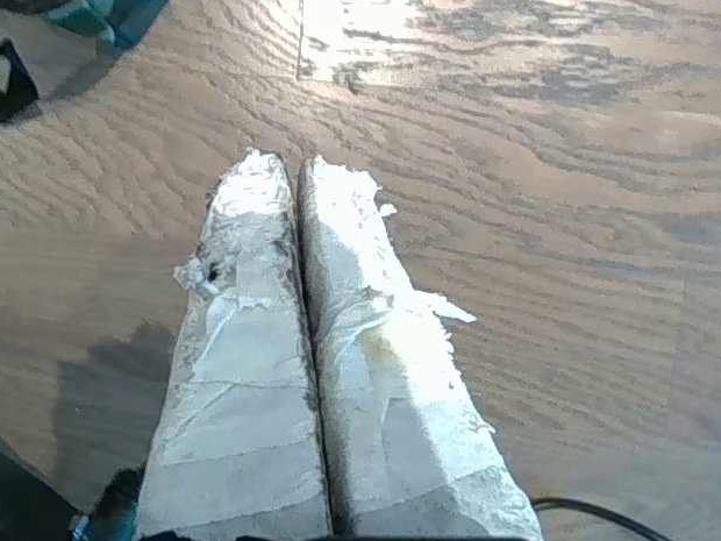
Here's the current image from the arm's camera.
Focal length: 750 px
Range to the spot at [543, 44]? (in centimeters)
The camera is 59.0 centimeters from the spot at [543, 44].
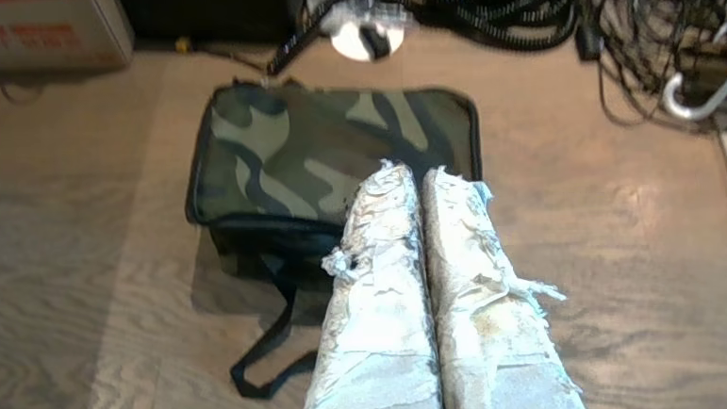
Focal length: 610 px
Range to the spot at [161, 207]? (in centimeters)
The camera is 84.3 centimeters from the spot at [161, 207].
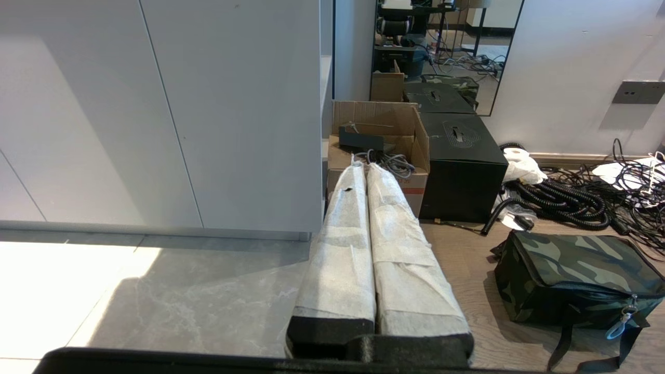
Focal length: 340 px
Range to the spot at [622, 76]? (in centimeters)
The camera is 126.6 centimeters from the spot at [622, 76].
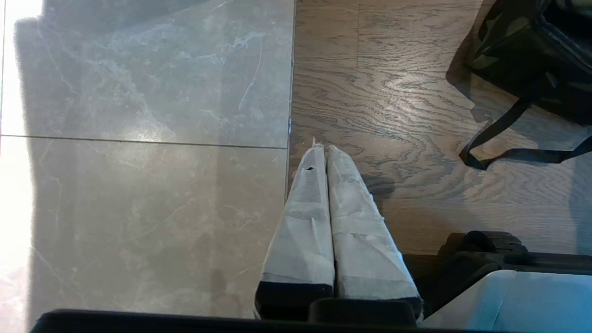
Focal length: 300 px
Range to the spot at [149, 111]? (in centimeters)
The camera is 60.6 centimeters from the spot at [149, 111].
